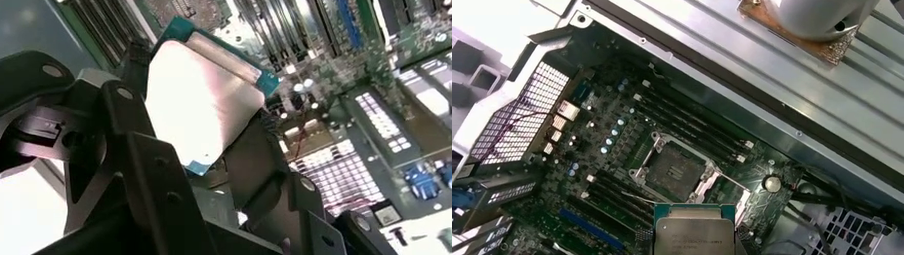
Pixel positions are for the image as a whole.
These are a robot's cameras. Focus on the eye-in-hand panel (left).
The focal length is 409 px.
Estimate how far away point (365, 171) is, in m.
0.32
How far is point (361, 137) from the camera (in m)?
0.34
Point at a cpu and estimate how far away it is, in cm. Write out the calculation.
Location: (200, 97)
Opposite edges: (149, 66), (244, 131)
Size in pixels = sqrt((244 - 149)^2 + (131 - 66)^2) = 115 px
Actual size ≈ 4.2 cm
Depth = focal length * actual size / size in pixels = 409 * 4.2 / 115 = 14.9 cm
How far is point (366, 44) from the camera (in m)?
0.31
